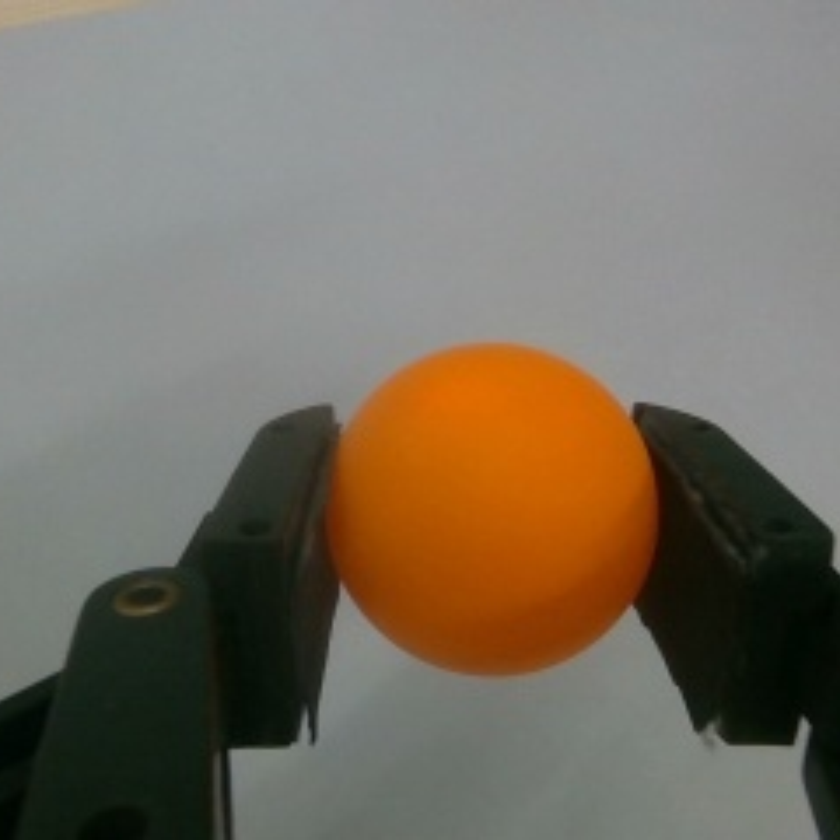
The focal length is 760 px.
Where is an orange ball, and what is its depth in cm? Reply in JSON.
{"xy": [495, 481], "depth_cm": 7.1}
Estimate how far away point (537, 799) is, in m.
0.17
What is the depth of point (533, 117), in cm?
30.2
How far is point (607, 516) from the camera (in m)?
0.08
